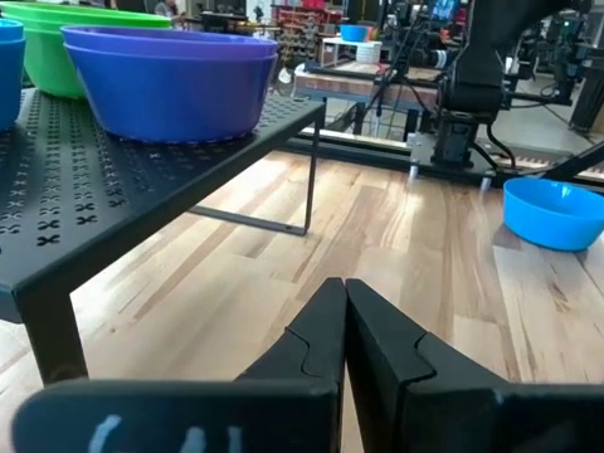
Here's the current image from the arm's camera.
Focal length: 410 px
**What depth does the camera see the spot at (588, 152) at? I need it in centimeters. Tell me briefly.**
It's 56.5 cm away.

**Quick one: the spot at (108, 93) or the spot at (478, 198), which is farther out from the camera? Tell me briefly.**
I think the spot at (478, 198).

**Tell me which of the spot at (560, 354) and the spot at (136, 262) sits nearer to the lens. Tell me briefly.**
The spot at (560, 354) sits closer.

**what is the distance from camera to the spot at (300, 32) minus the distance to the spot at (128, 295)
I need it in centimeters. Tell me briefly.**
331.3 cm behind.

